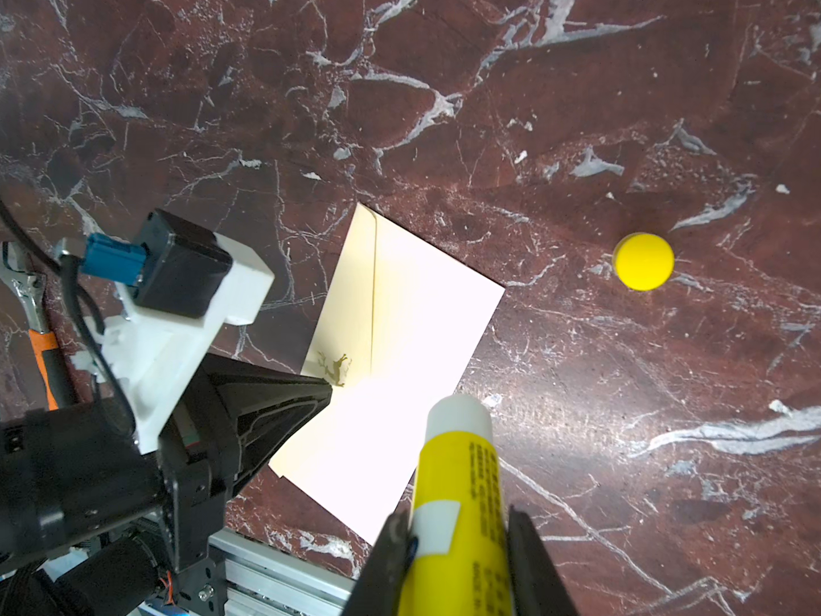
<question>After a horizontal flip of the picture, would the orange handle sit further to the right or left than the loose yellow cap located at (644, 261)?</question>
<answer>Right.</answer>
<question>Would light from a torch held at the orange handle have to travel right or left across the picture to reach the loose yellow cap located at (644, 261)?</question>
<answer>Right.</answer>
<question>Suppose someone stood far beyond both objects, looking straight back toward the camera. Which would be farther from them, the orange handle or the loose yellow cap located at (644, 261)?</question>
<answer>The loose yellow cap.</answer>
